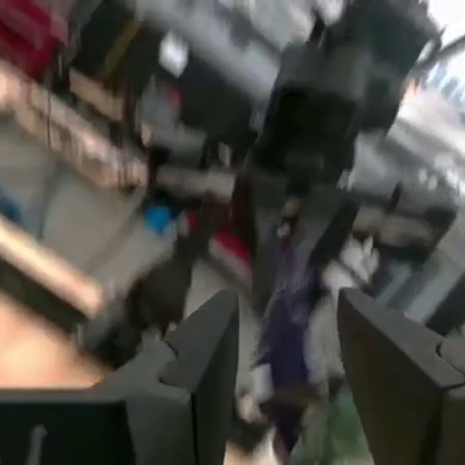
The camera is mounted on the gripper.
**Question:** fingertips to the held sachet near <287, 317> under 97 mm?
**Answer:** yes

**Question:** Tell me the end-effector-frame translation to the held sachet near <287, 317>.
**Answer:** right: 3 mm / down: 28 mm / forward: 42 mm

